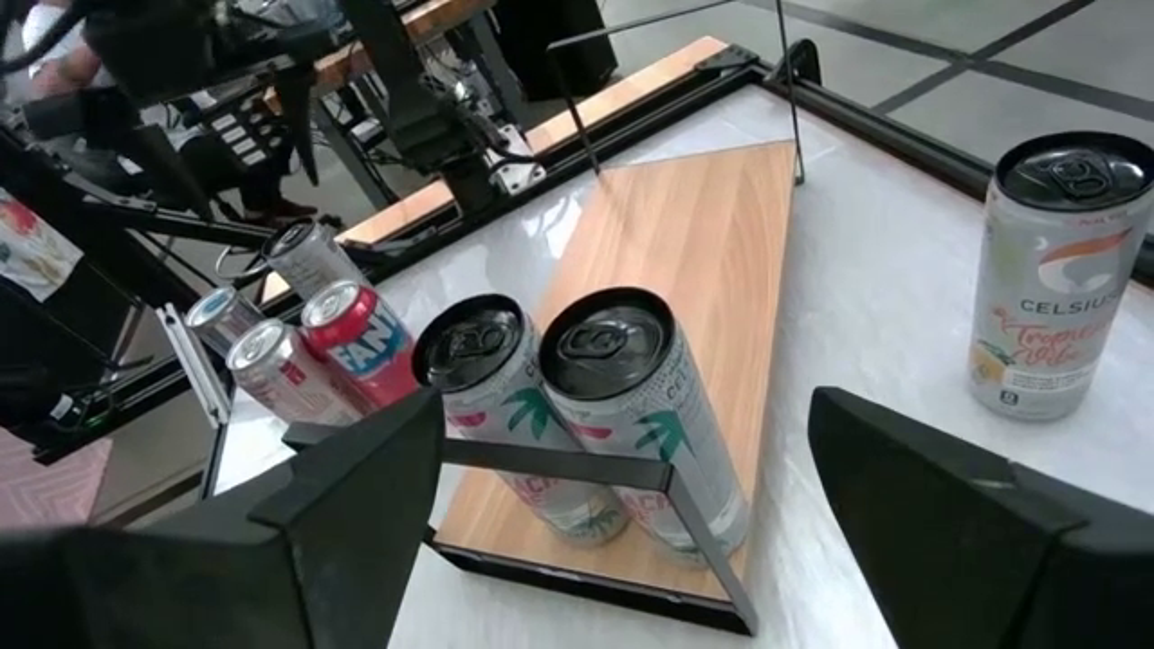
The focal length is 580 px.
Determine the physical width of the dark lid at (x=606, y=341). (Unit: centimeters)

Just about 5.3 cm.

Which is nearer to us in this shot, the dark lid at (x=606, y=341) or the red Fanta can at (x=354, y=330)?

The dark lid, by the look of it.

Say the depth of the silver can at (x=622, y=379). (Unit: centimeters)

Looks like 20.5 cm.

